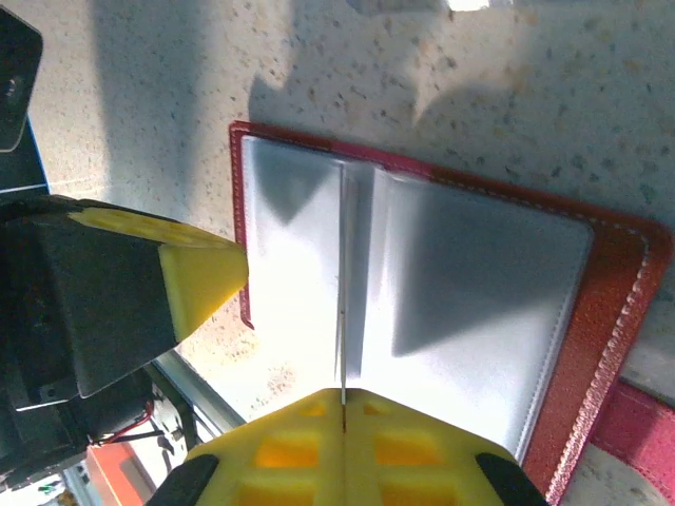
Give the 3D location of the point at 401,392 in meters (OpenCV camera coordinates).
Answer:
(0.022, 0.047, 0.144)

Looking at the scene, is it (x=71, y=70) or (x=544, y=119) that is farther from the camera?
(x=71, y=70)

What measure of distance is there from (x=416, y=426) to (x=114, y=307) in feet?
0.348

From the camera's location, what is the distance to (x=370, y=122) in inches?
5.15

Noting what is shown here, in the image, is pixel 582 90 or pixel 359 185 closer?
pixel 582 90

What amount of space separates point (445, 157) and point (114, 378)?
0.128m

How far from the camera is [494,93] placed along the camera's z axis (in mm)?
101

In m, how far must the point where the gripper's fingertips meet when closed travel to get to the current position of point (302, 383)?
0.122

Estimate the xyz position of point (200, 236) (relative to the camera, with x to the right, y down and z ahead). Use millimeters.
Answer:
(-54, -8, 161)

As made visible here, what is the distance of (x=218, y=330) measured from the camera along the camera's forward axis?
0.264 m

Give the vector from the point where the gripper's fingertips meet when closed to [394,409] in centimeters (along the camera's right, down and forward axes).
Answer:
(0.9, -0.6, -1.5)

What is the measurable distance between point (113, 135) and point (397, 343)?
0.271m

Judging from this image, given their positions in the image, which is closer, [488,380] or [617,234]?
[617,234]

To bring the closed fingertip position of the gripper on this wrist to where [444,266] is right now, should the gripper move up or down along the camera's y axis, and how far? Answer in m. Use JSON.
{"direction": "up", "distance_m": 0.032}

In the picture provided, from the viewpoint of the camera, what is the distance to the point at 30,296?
128 mm

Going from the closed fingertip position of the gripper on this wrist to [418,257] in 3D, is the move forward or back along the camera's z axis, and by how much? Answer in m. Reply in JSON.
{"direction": "forward", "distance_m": 0.030}

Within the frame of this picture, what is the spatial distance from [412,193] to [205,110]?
0.130m

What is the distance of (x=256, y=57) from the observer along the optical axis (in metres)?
0.160

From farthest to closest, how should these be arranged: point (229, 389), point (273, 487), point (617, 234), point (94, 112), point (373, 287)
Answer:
point (94, 112) → point (229, 389) → point (373, 287) → point (617, 234) → point (273, 487)

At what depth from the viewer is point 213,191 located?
216mm

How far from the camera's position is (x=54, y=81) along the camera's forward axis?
36.5 centimetres

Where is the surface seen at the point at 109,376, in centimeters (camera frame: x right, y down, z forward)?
(-7.7, 4.0, 13.7)

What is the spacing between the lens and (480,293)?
111mm

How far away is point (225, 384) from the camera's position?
0.284 meters

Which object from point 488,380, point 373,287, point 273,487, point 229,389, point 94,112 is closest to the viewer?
point 273,487

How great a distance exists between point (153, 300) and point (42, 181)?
574 millimetres

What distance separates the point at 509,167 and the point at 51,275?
0.447 ft
